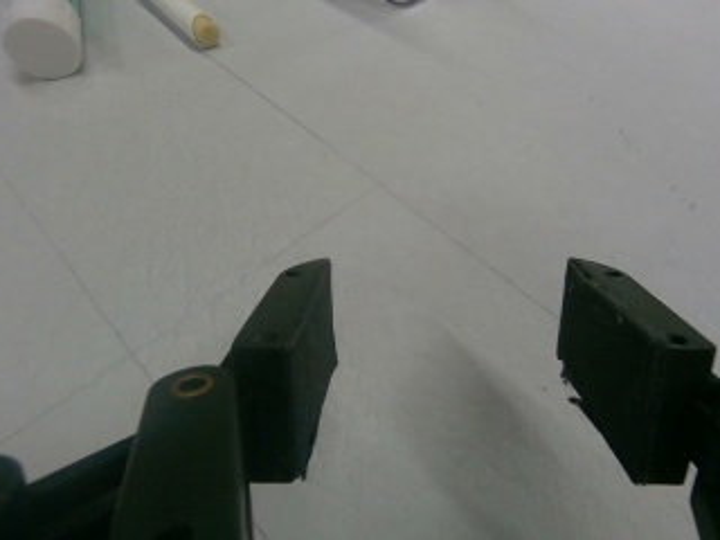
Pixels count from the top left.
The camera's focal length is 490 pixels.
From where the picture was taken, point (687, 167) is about 169 mm away.
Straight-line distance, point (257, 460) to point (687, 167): 178 mm.
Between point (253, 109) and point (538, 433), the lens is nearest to point (538, 433).
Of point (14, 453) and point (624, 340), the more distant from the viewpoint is point (14, 453).
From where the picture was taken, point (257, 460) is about 75 mm away.
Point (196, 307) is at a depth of 147 mm.
